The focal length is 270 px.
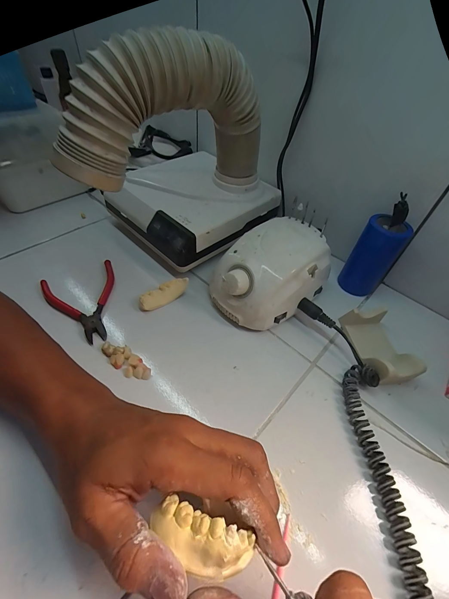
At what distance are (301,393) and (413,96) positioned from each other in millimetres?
527

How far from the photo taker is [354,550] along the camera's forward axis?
19.9 centimetres

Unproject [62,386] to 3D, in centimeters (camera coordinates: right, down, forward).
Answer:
(-12.9, 6.9, 21.1)

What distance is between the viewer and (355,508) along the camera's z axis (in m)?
0.22

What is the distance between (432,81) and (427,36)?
8.0 cm

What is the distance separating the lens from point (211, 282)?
34.4cm

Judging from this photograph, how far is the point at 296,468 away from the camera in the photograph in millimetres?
233

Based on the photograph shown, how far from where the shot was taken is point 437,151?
544 millimetres

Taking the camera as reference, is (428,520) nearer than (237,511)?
No

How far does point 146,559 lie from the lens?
130 mm

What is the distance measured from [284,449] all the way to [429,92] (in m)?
0.60

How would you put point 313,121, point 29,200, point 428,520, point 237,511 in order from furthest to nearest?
point 29,200, point 313,121, point 428,520, point 237,511

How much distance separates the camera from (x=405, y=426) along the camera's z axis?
0.26 meters

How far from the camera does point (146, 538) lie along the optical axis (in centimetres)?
13.6

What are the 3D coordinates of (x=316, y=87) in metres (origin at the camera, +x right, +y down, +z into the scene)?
(0.114, -0.265, 0.331)

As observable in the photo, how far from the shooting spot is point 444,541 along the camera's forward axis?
20.4 cm

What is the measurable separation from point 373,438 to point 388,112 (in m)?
0.51

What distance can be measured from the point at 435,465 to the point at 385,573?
0.330ft

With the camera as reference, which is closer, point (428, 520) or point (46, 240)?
point (428, 520)

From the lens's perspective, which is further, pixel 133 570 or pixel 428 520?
pixel 428 520

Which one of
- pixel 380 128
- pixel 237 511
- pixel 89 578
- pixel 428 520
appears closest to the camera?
pixel 237 511

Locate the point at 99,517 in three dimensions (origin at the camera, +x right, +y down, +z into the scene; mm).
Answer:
(-68, 119, 145)

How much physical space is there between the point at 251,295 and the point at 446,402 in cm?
23.3
